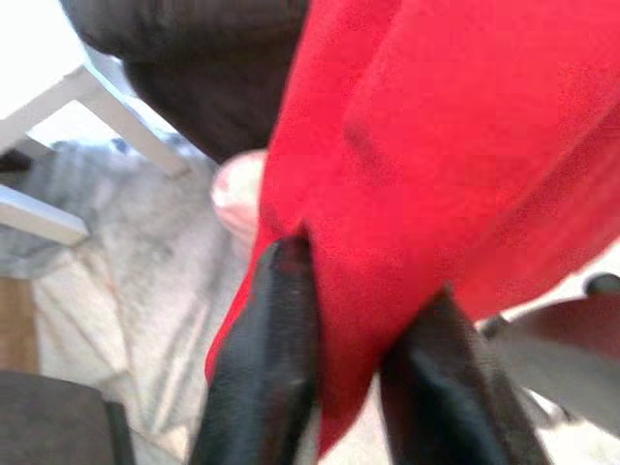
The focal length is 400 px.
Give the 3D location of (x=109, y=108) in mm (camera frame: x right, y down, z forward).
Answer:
(-350, -217, 666)

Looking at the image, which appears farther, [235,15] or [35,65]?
[35,65]

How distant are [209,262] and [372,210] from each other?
0.797m

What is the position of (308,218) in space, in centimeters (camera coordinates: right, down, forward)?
(-0.1, -0.3, 7.2)

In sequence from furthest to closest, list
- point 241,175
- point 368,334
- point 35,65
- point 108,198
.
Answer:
point 108,198 > point 35,65 > point 241,175 > point 368,334

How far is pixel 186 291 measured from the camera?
0.813m

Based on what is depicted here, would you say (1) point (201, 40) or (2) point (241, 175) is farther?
(2) point (241, 175)

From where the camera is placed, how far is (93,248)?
2.906ft

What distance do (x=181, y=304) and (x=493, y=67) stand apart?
828 mm

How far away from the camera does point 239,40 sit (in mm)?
344

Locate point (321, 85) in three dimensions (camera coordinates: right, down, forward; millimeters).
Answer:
(2, -35, 93)

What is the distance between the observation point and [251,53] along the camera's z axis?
37.4 cm

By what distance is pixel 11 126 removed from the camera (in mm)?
582

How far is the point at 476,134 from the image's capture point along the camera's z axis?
0.179 ft

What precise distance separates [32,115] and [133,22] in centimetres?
40.3

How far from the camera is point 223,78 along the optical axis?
41.6 centimetres

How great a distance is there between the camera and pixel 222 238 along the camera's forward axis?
32.69 inches

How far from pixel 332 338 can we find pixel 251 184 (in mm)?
425

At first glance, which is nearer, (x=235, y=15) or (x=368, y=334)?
(x=368, y=334)

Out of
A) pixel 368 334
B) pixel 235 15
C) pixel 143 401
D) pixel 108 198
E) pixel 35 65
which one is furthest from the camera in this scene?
pixel 108 198

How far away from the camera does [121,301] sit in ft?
2.744

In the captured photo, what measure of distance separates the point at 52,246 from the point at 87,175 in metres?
0.184
